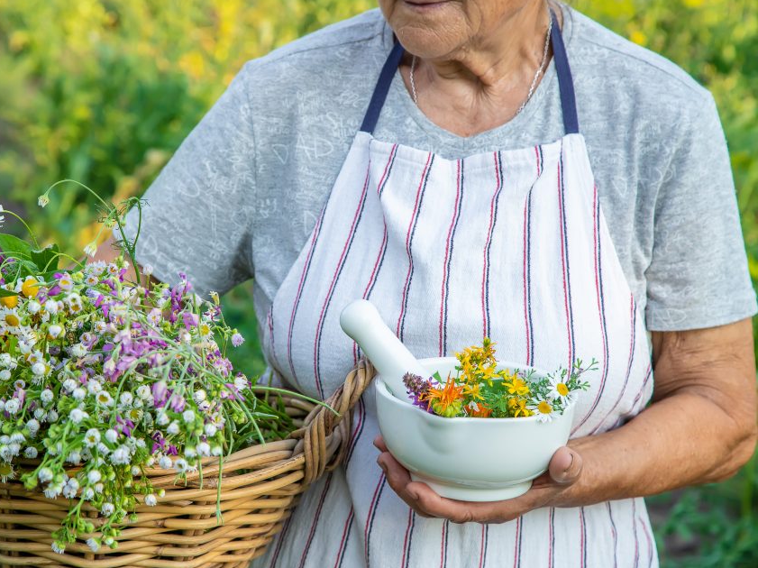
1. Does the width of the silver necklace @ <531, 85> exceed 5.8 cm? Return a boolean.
true
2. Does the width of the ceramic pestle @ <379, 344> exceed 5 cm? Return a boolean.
false
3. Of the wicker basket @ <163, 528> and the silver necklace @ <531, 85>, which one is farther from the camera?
the silver necklace
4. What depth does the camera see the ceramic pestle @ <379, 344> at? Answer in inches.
approx. 49.0 in
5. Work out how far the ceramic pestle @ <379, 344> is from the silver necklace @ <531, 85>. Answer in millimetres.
approx. 315 mm
